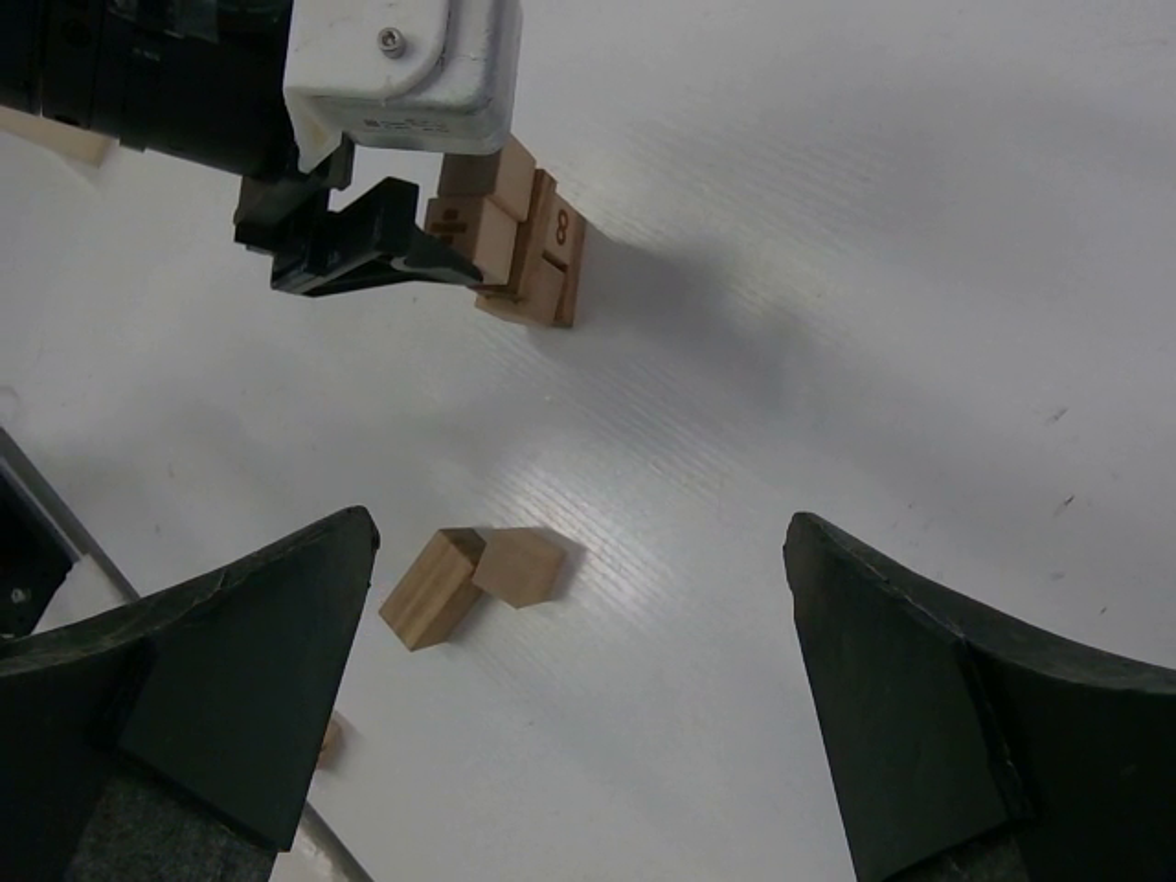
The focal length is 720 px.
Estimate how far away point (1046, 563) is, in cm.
29.2
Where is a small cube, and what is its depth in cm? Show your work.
Pixel: (471, 225)
Edge pixels: (437, 198), (512, 261)
Span in pixels = √((512 - 437)² + (261 - 198)²) = 98 px
Actual span ≈ 4.1 cm
Distance from the camera = focal length × actual span / span in pixels = 720 × 4.1 / 98 = 30.1 cm
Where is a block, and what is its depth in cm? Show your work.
Pixel: (434, 596)
Edge pixels: (401, 640), (478, 537)
Span in pixels = √((478 - 401)² + (640 - 537)²) = 129 px
Actual span ≈ 6.5 cm
Distance from the camera = focal length × actual span / span in pixels = 720 × 6.5 / 129 = 36.3 cm
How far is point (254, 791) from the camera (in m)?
0.10
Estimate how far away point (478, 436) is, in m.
0.40
